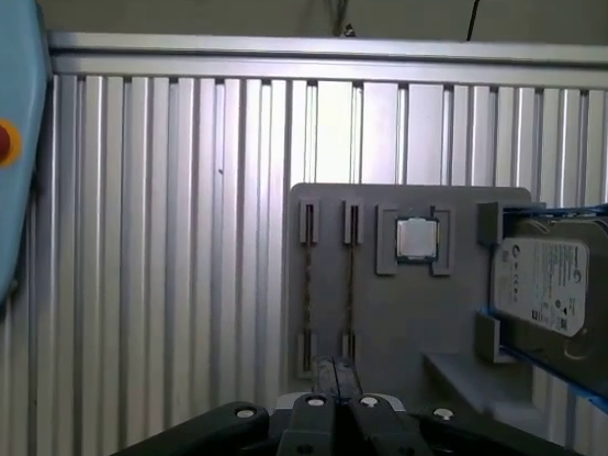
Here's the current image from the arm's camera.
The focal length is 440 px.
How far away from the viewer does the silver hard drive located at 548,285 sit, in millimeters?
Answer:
About 285 millimeters.
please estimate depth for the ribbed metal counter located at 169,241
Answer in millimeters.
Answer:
Looks like 373 millimeters.
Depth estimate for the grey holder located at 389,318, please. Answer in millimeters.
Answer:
The grey holder located at 389,318 sits about 368 millimeters away.
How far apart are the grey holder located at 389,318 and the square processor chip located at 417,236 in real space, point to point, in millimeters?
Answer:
Just about 73 millimeters.
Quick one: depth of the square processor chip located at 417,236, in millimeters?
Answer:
Depth: 356 millimeters.
